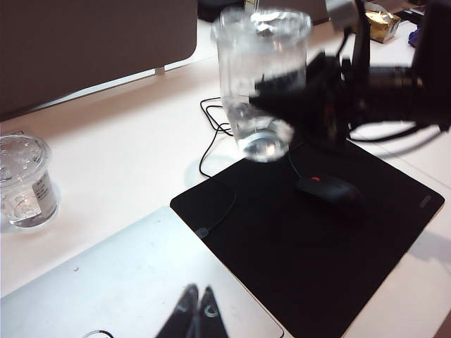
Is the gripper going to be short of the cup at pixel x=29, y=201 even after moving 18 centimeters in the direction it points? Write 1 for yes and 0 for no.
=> 1
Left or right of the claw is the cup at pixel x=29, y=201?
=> Easy: left.
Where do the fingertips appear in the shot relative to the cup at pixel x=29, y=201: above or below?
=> The fingertips appear below the cup at pixel x=29, y=201 in the shot.
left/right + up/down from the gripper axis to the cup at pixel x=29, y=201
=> Move the gripper 24.4 centimeters to the left and 14.7 centimeters down.
